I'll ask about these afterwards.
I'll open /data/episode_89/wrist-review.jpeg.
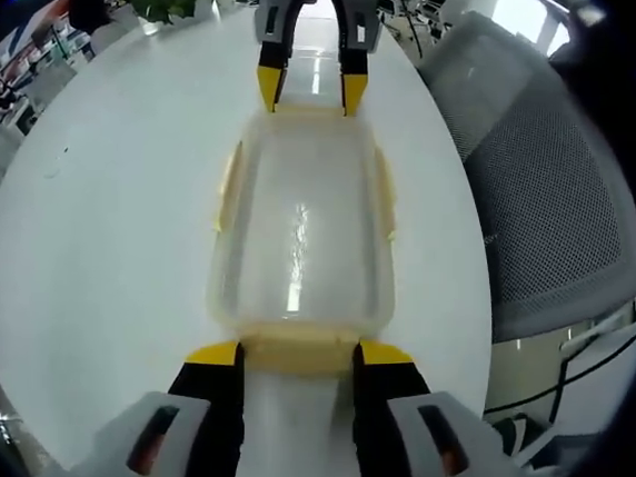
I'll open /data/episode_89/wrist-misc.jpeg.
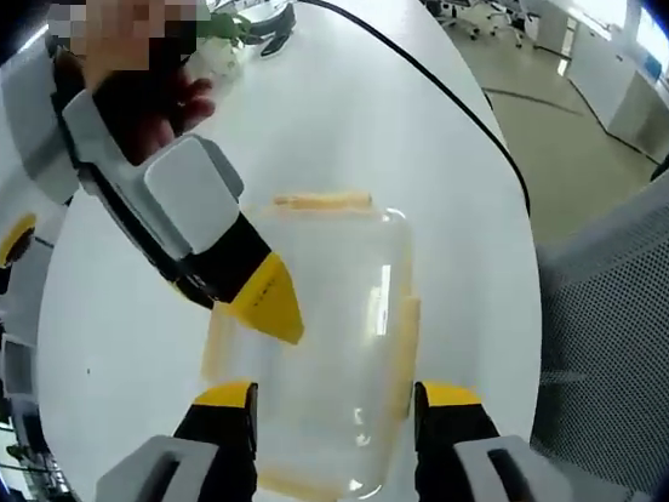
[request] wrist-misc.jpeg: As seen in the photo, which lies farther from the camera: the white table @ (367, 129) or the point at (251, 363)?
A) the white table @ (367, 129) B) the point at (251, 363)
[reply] A) the white table @ (367, 129)
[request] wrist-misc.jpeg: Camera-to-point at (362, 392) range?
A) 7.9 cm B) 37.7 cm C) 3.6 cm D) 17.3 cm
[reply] D) 17.3 cm
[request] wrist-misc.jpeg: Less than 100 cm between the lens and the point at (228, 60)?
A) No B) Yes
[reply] B) Yes
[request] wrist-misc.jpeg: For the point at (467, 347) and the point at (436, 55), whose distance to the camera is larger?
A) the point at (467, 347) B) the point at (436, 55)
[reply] B) the point at (436, 55)
